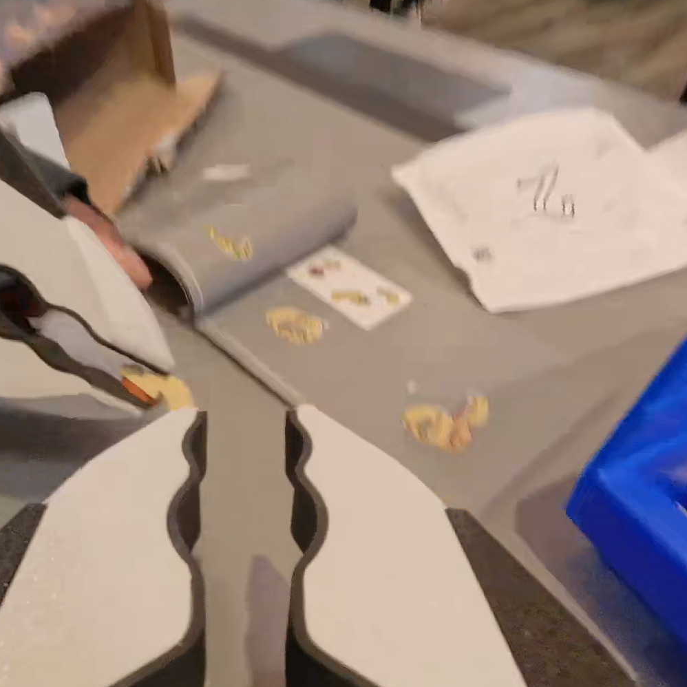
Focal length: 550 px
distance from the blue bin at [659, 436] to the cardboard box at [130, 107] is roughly 20.7 inches
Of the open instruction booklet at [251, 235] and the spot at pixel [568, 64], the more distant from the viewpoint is the spot at pixel [568, 64].
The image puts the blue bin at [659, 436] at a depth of 7.7 inches.
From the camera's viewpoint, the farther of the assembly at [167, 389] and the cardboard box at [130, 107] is the cardboard box.
